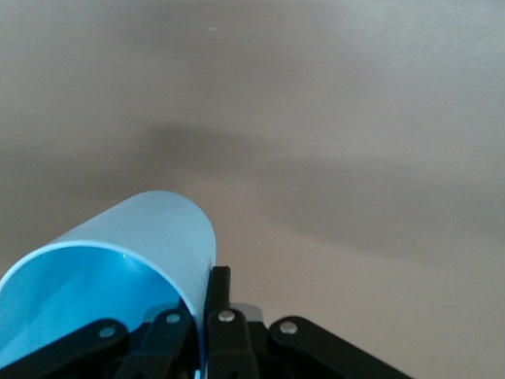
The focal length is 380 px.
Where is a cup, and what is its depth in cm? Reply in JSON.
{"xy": [127, 264], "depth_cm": 19.9}
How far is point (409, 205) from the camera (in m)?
0.27
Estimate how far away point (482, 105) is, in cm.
24.2
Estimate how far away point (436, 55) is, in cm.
23.6
